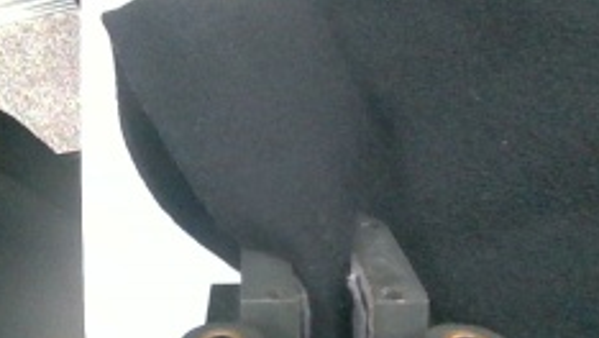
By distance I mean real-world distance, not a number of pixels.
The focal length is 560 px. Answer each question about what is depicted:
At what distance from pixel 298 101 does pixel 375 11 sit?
1.68 inches

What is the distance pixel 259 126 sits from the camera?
121 millimetres

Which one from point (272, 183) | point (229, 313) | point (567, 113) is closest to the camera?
point (229, 313)

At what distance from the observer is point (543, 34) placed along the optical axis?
0.496ft

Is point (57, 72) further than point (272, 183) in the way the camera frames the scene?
Yes

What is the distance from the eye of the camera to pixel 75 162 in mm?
259

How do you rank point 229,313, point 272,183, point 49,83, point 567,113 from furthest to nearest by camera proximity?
point 49,83
point 567,113
point 272,183
point 229,313

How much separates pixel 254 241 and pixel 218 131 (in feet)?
0.098

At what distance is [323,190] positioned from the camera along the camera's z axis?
11.3cm

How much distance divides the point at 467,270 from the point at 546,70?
56 mm

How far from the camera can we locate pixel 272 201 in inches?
4.20

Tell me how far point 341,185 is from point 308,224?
19 mm

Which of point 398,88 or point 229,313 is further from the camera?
point 398,88

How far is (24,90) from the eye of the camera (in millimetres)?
1085

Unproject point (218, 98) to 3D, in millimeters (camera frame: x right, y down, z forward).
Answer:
(-18, -15, 123)

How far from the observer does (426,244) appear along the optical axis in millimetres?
134

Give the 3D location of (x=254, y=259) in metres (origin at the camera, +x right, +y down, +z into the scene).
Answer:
(-0.008, 0.015, 0.093)

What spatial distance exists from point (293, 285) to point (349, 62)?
8.2 centimetres

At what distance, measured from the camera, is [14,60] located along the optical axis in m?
1.130

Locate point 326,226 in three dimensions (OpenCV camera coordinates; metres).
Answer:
(0.005, 0.011, 0.105)

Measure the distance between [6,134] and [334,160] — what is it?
199 mm

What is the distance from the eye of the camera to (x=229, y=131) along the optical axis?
0.387 ft

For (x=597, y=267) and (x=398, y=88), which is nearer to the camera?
(x=597, y=267)
